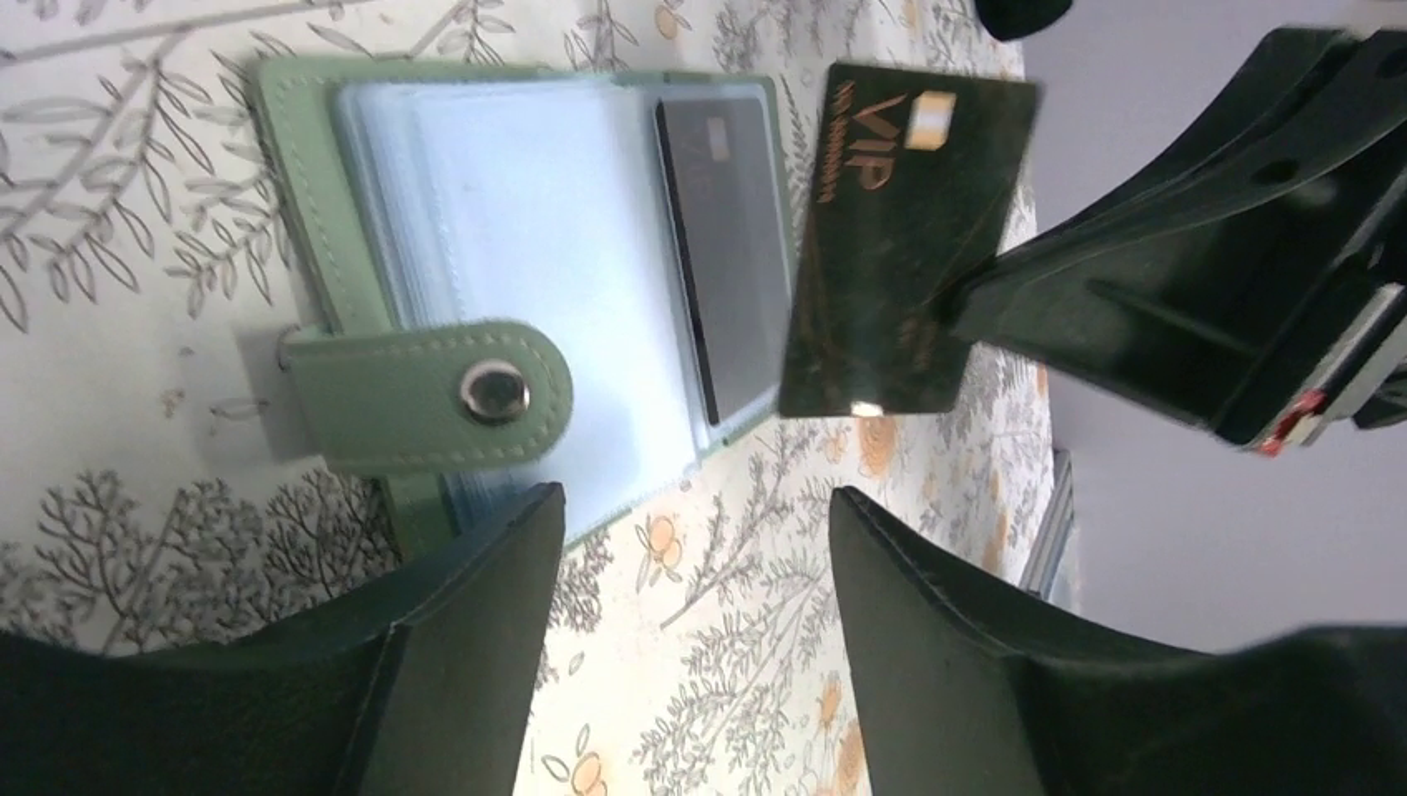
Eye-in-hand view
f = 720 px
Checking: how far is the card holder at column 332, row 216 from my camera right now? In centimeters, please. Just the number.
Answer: 12.0
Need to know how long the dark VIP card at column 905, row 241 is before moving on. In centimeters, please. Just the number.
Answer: 8.3
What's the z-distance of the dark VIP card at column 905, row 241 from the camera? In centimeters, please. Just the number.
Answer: 17.1
